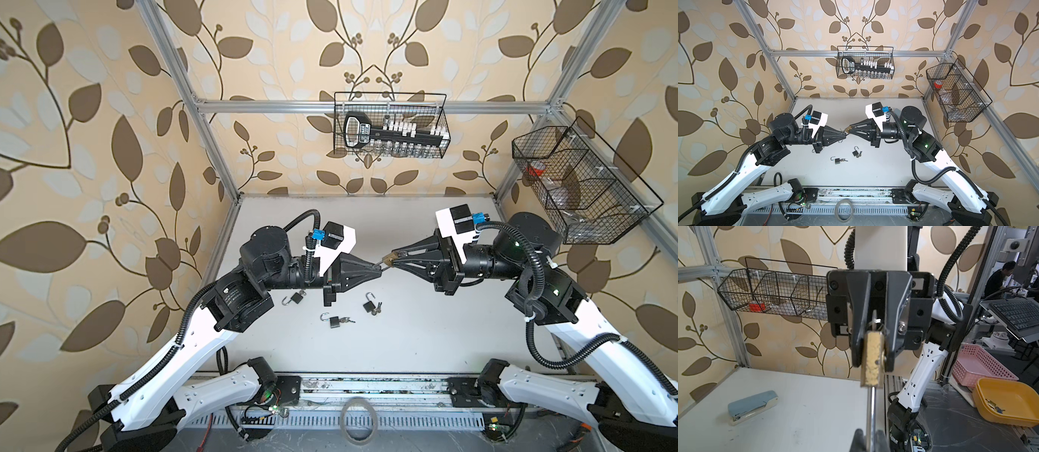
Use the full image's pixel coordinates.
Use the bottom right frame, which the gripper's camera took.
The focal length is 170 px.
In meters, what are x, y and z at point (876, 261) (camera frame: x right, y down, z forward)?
(0.018, -0.066, 0.155)

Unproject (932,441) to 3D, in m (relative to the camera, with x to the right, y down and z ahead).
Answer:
(0.252, 0.329, 0.542)

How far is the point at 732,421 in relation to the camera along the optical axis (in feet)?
1.93

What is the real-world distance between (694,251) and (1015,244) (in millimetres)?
1100

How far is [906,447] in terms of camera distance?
516 millimetres

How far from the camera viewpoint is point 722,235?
0.68 metres

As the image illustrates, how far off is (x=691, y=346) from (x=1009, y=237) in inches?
46.52

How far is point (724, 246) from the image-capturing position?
69.2 cm

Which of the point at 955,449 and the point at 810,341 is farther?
the point at 810,341

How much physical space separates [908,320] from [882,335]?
77mm

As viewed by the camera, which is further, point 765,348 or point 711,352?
point 765,348

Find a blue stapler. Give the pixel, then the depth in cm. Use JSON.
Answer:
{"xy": [751, 406], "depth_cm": 60.0}

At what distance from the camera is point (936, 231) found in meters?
0.57

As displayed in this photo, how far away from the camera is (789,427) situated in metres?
0.58

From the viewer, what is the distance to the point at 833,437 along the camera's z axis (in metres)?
0.55

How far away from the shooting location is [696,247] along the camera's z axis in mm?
660

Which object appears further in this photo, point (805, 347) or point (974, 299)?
point (805, 347)

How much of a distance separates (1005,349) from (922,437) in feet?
3.17
